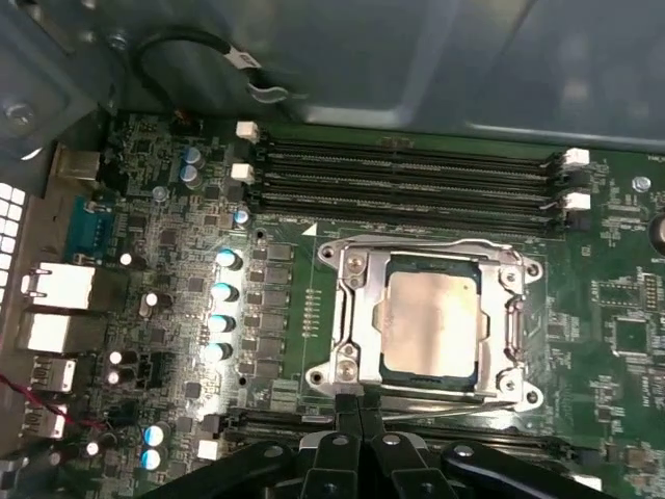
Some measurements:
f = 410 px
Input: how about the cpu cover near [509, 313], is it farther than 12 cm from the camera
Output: yes
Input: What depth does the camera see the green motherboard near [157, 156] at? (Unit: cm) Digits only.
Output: 19.8
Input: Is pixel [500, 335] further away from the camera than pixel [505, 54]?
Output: yes
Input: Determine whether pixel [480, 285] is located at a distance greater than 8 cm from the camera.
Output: yes
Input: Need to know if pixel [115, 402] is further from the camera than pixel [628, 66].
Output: yes
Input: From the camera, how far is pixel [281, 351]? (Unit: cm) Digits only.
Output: 18.0
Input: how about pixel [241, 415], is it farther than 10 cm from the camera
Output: yes
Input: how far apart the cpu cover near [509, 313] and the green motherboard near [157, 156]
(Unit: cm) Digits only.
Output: 17.8
